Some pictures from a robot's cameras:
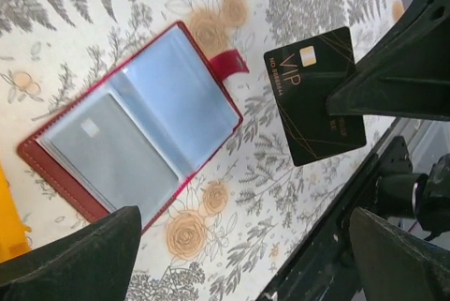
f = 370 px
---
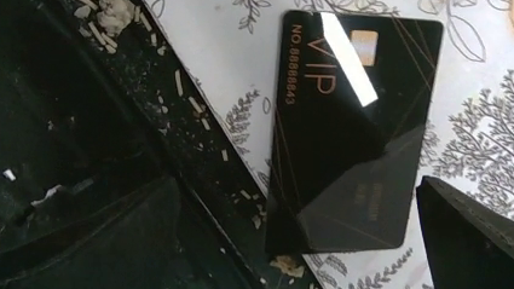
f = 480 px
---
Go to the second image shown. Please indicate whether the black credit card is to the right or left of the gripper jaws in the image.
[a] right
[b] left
[a]

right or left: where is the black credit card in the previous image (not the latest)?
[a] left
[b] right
[b]

